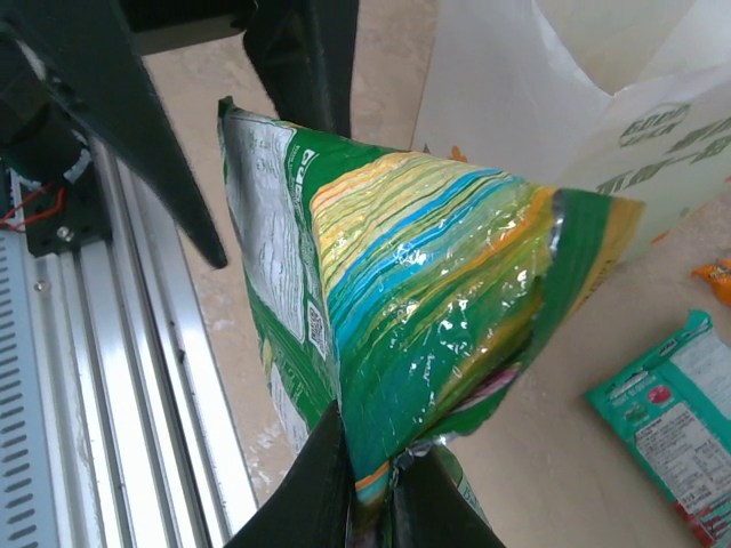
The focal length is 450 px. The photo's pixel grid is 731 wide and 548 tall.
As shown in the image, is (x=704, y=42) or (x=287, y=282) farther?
(x=704, y=42)

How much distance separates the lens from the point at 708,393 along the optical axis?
1.097 ft

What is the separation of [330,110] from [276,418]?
0.279 meters

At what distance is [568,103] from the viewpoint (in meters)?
0.161

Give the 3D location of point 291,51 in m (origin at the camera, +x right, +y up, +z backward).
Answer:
(-0.022, 0.068, -0.139)

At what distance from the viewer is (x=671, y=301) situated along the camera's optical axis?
1.289 ft

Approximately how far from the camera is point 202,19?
0.468 ft

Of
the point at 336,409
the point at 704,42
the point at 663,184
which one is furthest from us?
the point at 704,42

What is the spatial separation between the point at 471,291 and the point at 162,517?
0.352 meters

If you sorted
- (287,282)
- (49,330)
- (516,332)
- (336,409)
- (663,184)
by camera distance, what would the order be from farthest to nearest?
1. (49,330)
2. (663,184)
3. (287,282)
4. (336,409)
5. (516,332)

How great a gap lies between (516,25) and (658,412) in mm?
302

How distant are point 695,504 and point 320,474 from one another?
14.39 inches

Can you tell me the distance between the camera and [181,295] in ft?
1.289

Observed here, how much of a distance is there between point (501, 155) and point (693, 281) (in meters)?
0.299

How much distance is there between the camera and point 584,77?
14.9cm

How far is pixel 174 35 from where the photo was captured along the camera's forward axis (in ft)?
0.472

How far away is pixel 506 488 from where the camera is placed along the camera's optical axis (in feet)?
1.089

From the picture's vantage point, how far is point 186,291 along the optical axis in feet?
1.294

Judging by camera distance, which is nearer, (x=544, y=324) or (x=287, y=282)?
(x=544, y=324)

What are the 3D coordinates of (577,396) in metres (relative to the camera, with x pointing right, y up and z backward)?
(0.172, -0.101, -0.359)

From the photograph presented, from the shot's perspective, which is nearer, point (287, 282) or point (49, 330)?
point (287, 282)

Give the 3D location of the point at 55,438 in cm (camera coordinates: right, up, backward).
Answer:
(-23.7, -12.9, -34.3)

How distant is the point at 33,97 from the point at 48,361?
0.211m
